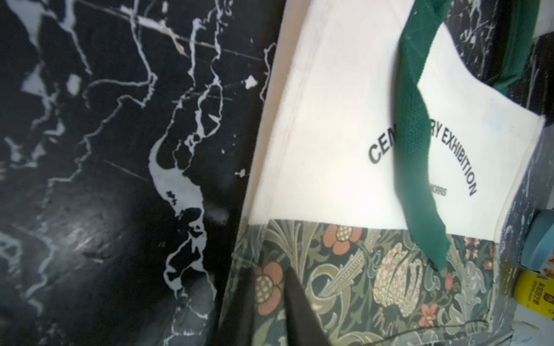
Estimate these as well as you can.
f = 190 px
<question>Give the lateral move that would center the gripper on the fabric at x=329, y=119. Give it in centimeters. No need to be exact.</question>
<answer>It comes to 3 cm right.</answer>
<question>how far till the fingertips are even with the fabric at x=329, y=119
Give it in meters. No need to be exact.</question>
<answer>Roughly 0.04 m ahead of the tips.</answer>
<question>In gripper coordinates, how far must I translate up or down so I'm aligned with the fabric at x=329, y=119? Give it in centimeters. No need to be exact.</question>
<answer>Move the gripper 6 cm up.</answer>
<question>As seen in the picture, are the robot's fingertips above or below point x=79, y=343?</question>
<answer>The robot's fingertips appear above point x=79, y=343 in the picture.</answer>
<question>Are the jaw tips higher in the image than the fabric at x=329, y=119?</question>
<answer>No.</answer>
